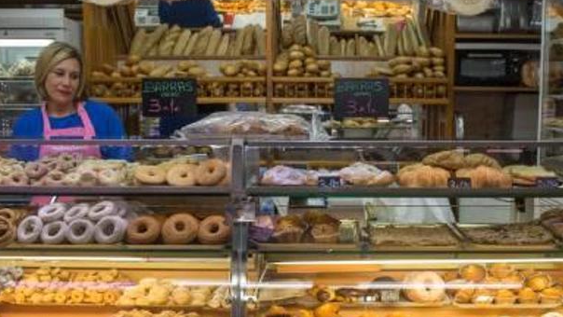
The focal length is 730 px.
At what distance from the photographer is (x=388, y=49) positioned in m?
5.41

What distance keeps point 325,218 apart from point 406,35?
10.2 ft

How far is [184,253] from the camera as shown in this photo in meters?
2.49

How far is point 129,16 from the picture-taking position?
574 centimetres

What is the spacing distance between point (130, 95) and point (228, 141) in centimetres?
282

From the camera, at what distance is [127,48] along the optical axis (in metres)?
5.75

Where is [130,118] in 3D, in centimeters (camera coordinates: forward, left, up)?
(566, 115, 30)

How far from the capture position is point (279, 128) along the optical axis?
3.08 m

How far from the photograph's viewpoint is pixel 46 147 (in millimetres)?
3219

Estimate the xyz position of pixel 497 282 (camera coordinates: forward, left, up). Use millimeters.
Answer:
(2762, -833, -480)

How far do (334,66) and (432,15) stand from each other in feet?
2.78

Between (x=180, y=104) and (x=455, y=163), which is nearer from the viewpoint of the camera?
(x=455, y=163)

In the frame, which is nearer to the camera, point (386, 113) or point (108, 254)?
point (108, 254)

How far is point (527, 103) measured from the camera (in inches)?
233

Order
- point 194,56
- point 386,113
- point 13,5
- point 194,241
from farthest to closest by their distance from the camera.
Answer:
1. point 13,5
2. point 194,56
3. point 386,113
4. point 194,241

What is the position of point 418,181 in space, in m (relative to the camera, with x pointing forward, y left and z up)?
(2.51, -0.48, -0.08)

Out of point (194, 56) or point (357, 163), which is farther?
point (194, 56)

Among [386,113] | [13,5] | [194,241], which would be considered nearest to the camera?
[194,241]

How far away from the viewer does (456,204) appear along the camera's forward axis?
3071 millimetres

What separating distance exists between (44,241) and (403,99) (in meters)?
3.28

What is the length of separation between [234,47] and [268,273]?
10.1 feet

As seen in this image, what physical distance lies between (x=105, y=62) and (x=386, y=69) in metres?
2.06

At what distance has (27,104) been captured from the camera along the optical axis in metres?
6.11
